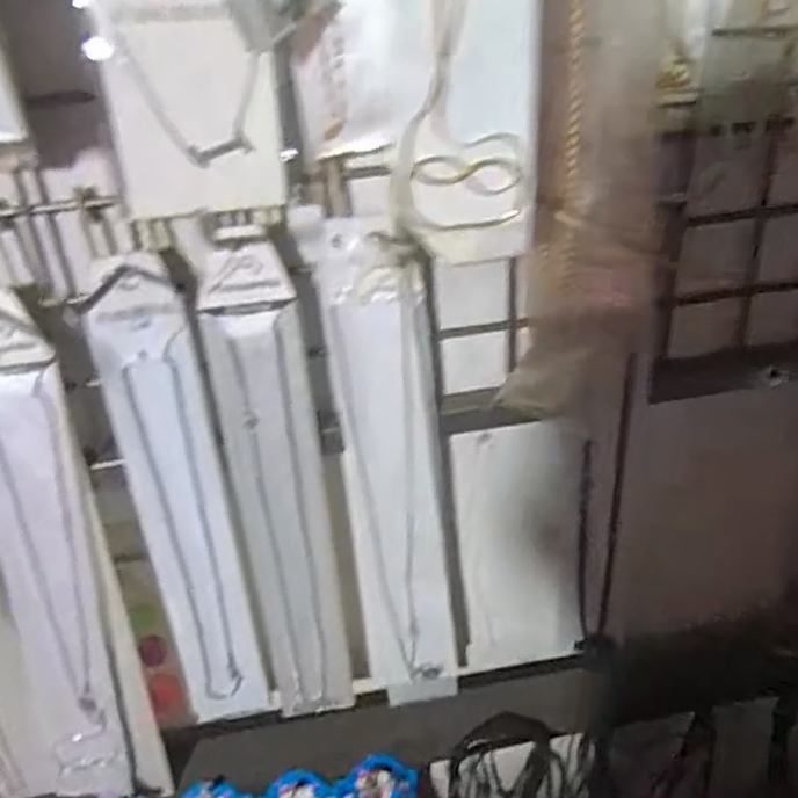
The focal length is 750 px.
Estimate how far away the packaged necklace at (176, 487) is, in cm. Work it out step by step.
Opposite edges: (120, 256), (238, 718)
Actual size ≈ 23.1 cm
Size in pixels = √((238 - 120)² + (718 - 256)²) = 477 px
Distance from the camera = focal length × actual size / size in pixels = 750 × 23.1 / 477 = 36.3 cm
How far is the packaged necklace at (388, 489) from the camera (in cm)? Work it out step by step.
Opposite edges: (358, 225), (423, 698)
Actual size ≈ 24.0 cm
Size in pixels = √((423 - 358)² + (698 - 225)²) = 477 px
Distance from the camera = focal length × actual size / size in pixels = 750 × 24.0 / 477 = 37.7 cm
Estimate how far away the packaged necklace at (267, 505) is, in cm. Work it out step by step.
Opposite edges: (238, 245), (315, 711)
Actual size ≈ 23.1 cm
Size in pixels = √((315 - 238)² + (711 - 245)²) = 472 px
Distance from the camera = focal length × actual size / size in pixels = 750 × 23.1 / 472 = 36.7 cm
